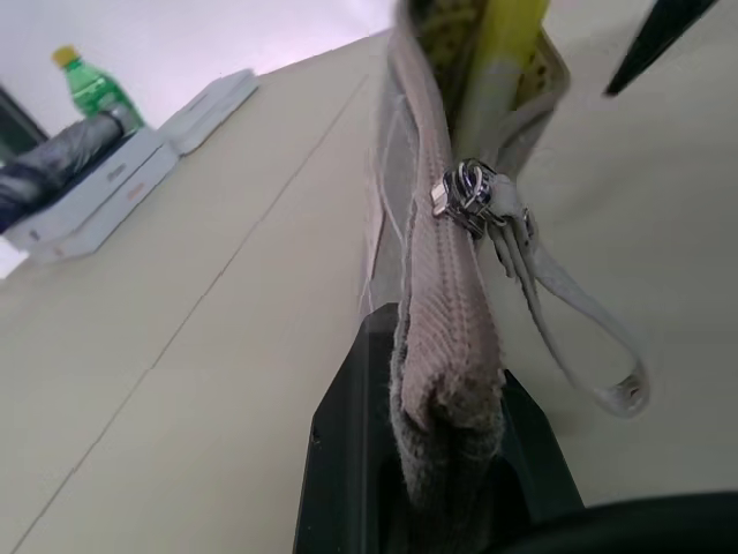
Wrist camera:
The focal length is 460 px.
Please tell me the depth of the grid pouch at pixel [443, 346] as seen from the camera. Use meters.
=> around 0.056 m
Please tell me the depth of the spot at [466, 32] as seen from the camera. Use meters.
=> around 0.119 m
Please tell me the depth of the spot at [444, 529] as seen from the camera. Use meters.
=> around 0.062 m
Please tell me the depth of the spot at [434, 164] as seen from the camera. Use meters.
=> around 0.081 m
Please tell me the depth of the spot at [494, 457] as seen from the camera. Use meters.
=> around 0.061 m
